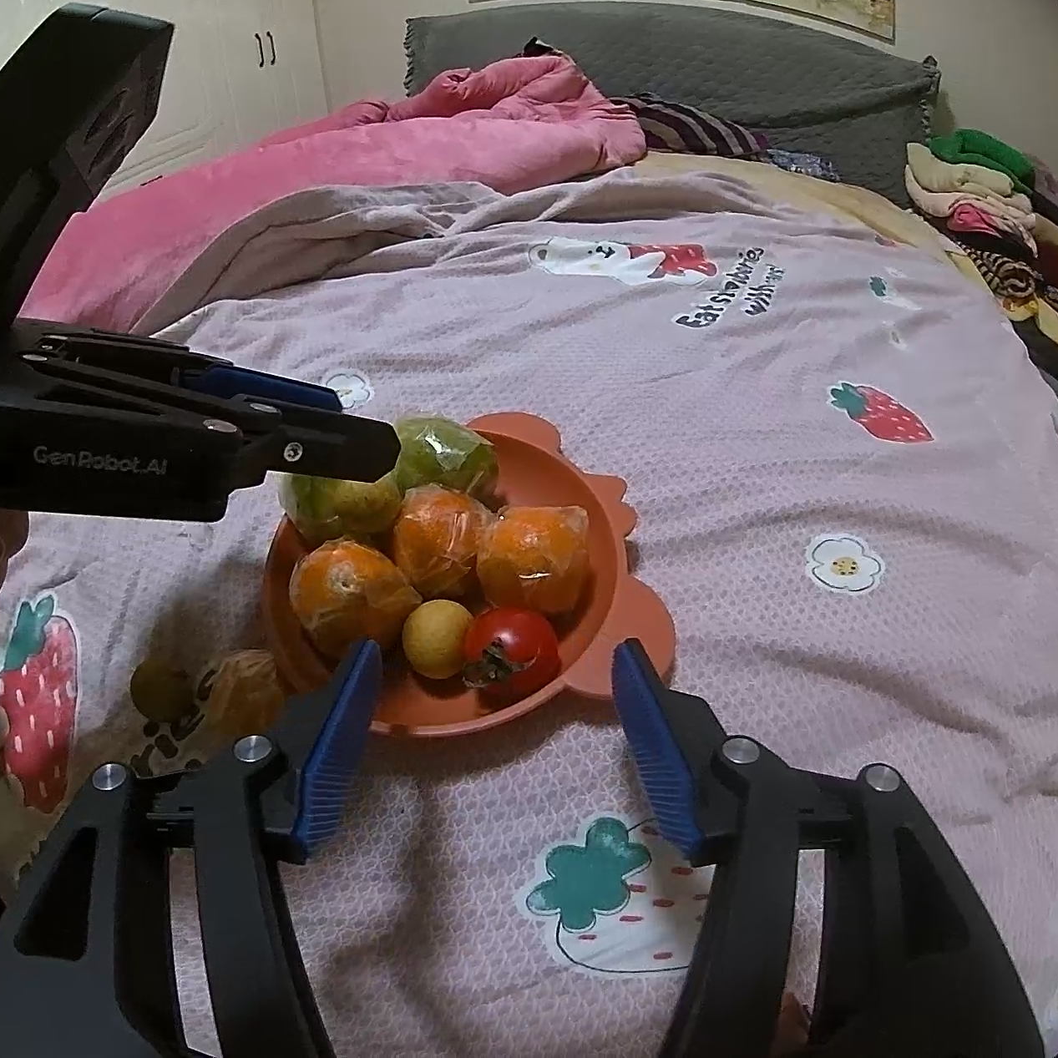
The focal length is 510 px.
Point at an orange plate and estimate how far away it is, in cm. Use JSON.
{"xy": [619, 607], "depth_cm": 15.7}
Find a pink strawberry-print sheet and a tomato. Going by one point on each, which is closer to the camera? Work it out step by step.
Pink strawberry-print sheet: pixel (874, 543), depth: about 17.5 cm
Tomato: pixel (512, 656), depth: about 14.3 cm
Compare the depths: 14.3 < 17.5
Closer: tomato
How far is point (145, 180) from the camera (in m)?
1.488
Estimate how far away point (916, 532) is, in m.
0.174
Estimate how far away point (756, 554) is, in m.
0.183
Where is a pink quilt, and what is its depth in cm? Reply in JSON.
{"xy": [512, 124], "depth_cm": 60.4}
